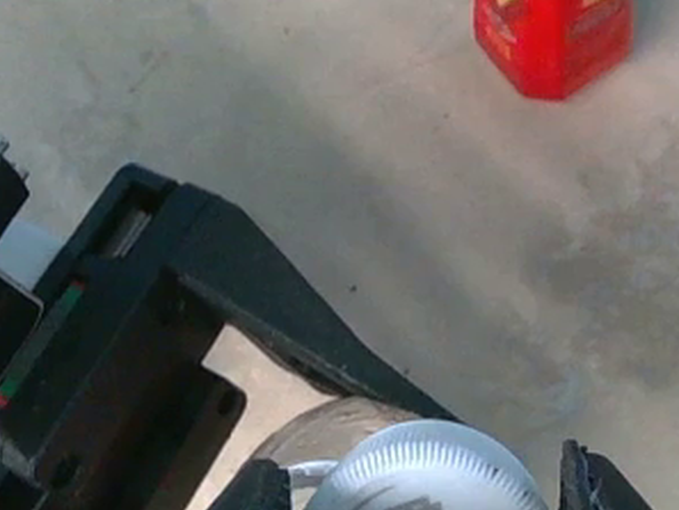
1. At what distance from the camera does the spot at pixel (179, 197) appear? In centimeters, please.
About 20.3 cm.
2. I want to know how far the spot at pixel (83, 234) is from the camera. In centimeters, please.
Estimated at 20.7 cm.
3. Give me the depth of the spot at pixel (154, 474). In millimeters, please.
About 229 mm.
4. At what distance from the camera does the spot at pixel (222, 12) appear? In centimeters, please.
45.7 cm from the camera.
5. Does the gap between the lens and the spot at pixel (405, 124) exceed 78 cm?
nope
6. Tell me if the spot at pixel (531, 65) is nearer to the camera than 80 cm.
yep
